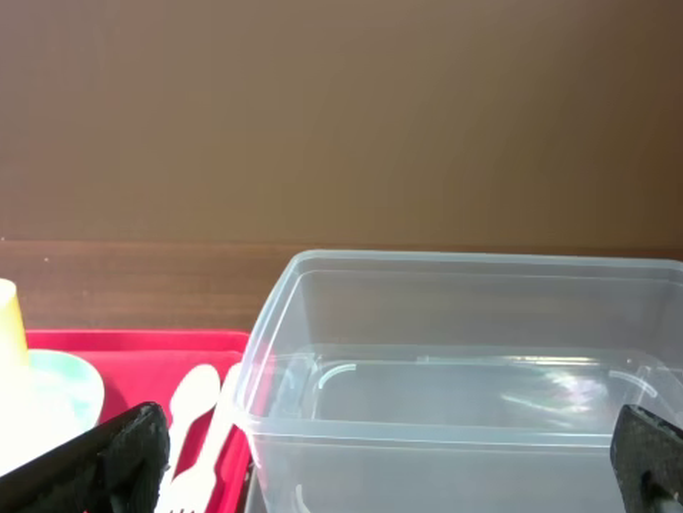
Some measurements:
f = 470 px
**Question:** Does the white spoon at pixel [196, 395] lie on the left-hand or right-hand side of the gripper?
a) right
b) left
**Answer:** b

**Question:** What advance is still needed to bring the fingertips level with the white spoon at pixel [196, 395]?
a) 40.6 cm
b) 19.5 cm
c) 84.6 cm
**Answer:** b

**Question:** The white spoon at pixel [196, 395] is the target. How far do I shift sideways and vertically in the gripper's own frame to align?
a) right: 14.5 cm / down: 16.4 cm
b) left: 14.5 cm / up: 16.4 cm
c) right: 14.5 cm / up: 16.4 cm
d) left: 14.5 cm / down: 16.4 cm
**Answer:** d

